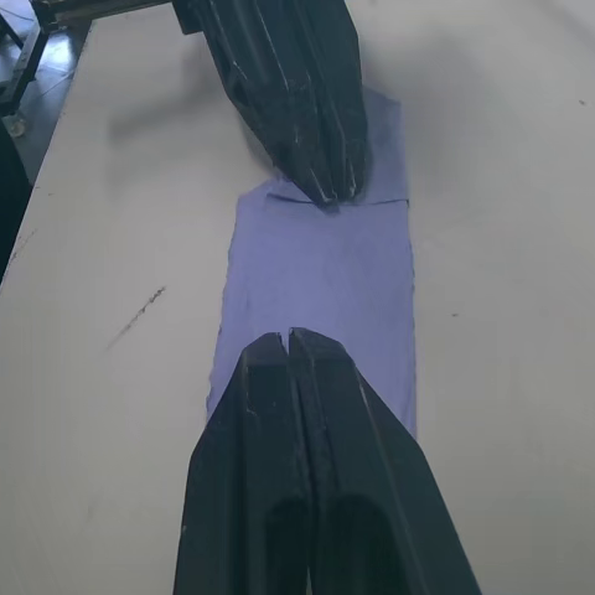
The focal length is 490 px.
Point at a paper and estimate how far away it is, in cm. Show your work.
Position in the image: (330, 273)
Opposite edges: (231, 247), (411, 264)
Span in pixels = sqrt((411 - 231)^2 + (264 - 247)^2) = 181 px
Actual span: about 4.2 cm
Distance from the camera = focal length * actual span / span in pixels = 490 * 4.2 / 181 = 11.4 cm
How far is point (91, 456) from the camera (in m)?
0.096
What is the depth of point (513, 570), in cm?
7.7
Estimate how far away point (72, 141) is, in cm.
15.3
